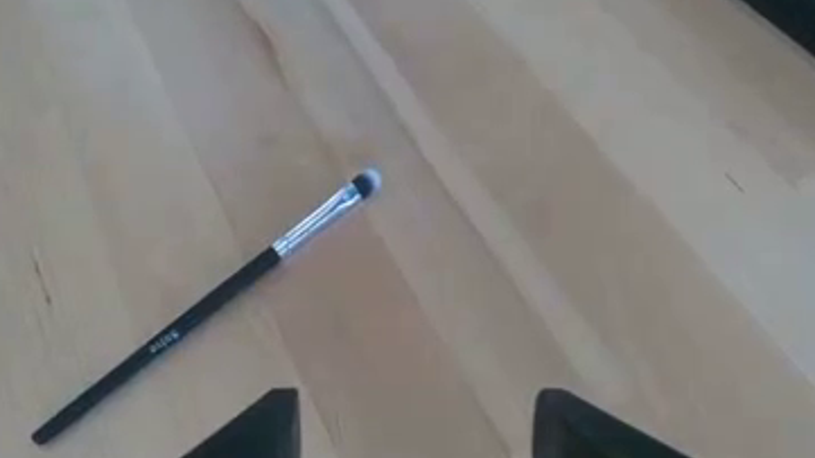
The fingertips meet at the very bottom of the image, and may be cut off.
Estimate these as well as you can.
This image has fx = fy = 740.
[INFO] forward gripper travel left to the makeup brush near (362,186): 0.187 metres
